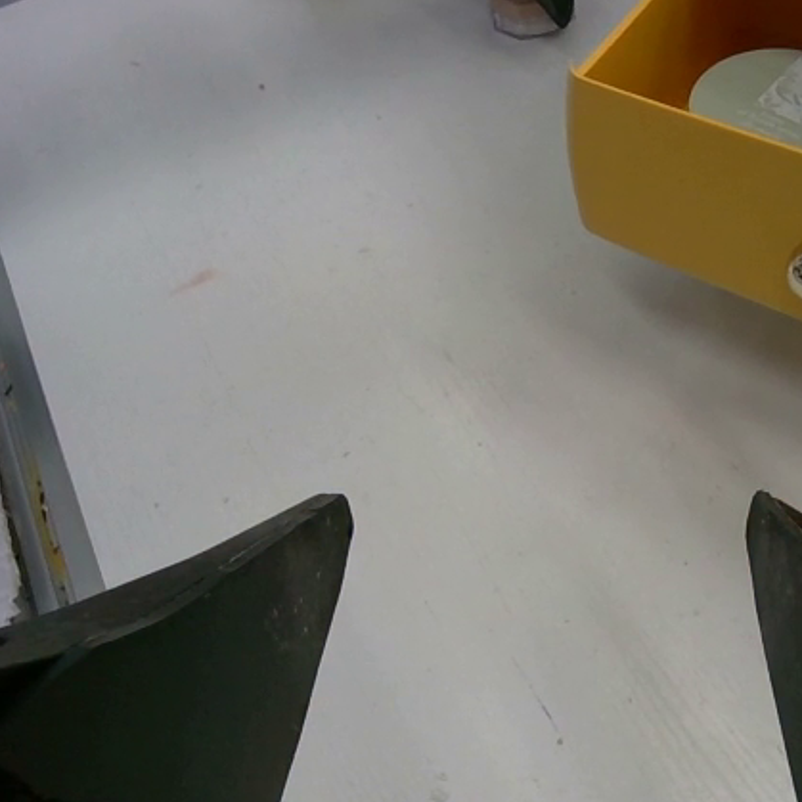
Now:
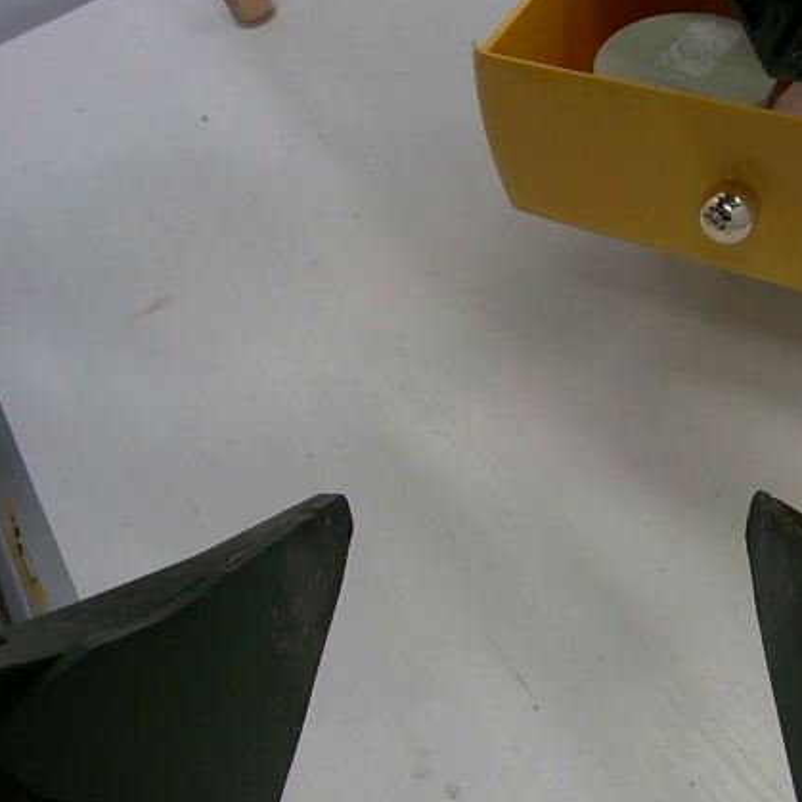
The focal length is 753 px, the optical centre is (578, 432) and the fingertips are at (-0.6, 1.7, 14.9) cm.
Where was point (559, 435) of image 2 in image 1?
[603, 460]
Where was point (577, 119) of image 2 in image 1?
[669, 156]
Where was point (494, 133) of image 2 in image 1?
[577, 157]
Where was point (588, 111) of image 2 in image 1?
[679, 149]
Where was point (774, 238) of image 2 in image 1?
out of view
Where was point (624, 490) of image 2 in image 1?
[666, 525]
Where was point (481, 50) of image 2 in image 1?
[576, 74]
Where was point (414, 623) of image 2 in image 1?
[441, 641]
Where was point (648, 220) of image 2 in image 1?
[729, 264]
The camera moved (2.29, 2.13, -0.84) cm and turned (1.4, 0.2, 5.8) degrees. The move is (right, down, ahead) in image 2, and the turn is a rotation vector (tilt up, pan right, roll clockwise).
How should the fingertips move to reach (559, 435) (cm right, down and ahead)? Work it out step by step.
Same point in image 1: (603, 460)
Lens distortion: small
Corrected for the turn = (603, 460) rotated by (-1.4, -0.2, -5.8) degrees = (604, 476)
Parallax in x = 604 - 559 = 45 px
Pixels from centre = 604 - 578 = 26 px
Depth = (focal length * move right - pixels from centre * move ahead) / parallax = (753 * 2.29 - 26 * (-0.84)) / 45 = (1724.37 - (-21.84)) / 45 = 1746.21 / 45 = 38.8 cm
Right of the camera = (x - centre x) * depth / focal length = (559 - 578) * 38.8 / 753 = -1.0 cm
Down from the camera = (y - centre y) * depth / focal length = (435 - 432) * 38.8 / 753 = 0.2 cm
From the fingertips = (right, down, depth) - fingertips = (-1.0, 0.2, 38.8) - (-0.6, 1.7, 14.9) = (-0.4, -1.5, 23.9) cm
Is that point where the fingertips would close? no
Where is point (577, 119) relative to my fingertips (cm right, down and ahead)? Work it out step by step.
Same point in image 1: (669, 156)
Lens distortion: small
Corrected for the turn = (669, 156) rotated by (-1.4, -0.2, -5.8) degrees = (638, 169)
Parallax in x = 638 - 577 = 61 px
Pixels from centre = 638 - 578 = 60 px
Depth = (focal length * move right - pixels from centre * move ahead) / parallax = (753 * 2.29 - 60 * (-0.84)) / 61 = (1724.37 - (-50.4)) / 61 = 1774.77 / 61 = 29.1 cm
Right of the camera = (x - centre x) * depth / focal length = (577 - 578) * 29.1 / 753 = 0.0 cm
Down from the camera = (y - centre y) * depth / focal length = (119 - 432) * 29.1 / 753 = -12.1 cm
From the fingertips = (right, down, depth) - fingertips = (0.0, -12.1, 29.1) - (-0.6, 1.7, 14.9) = (0.6, -13.8, 14.2) cm
Is that point where the fingertips would close? no
